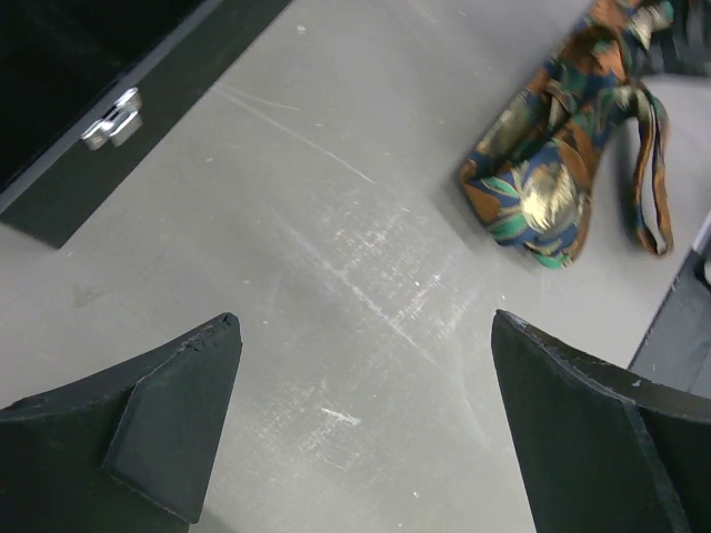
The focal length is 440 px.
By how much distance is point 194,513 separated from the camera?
0.111 metres

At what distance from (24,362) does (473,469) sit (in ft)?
0.940

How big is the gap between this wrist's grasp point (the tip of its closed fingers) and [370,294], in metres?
0.149

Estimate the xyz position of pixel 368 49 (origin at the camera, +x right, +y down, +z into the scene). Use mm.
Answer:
(5, -162, 321)

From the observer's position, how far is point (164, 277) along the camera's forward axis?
0.845ft

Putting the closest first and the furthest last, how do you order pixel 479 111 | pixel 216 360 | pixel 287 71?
pixel 216 360
pixel 287 71
pixel 479 111

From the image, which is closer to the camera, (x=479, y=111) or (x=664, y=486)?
(x=664, y=486)

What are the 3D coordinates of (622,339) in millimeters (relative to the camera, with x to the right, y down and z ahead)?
(222, 61, 365)

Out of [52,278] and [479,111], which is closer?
[52,278]

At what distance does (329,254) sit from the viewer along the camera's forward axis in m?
0.292

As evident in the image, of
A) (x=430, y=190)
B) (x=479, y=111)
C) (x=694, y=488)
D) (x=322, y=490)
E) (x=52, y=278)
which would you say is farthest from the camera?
(x=479, y=111)

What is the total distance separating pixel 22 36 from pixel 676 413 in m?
0.314

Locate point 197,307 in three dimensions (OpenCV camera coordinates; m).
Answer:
(-0.099, 0.024, 0.261)

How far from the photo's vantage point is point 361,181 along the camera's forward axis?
30.6 cm

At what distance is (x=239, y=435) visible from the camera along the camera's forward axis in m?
0.260

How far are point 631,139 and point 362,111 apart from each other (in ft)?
0.863

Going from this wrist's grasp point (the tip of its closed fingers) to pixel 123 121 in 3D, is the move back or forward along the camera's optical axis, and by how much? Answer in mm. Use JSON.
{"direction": "forward", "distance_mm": 45}

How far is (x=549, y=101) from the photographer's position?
0.354 m

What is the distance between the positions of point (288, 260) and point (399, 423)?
0.133 m

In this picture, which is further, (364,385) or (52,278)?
(364,385)

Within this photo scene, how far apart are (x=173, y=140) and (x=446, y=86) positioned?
8.11 inches

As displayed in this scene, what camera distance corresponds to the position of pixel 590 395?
8.2 cm

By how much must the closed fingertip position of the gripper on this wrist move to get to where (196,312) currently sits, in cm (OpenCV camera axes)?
(-10.0, 0.8, 11.1)

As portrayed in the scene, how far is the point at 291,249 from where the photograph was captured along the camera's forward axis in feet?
0.932

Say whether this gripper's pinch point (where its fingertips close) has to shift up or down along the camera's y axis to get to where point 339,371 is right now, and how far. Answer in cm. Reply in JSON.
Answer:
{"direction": "down", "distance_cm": 4.9}

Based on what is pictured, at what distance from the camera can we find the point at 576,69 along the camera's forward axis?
1.204 ft

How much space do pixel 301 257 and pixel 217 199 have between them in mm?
64
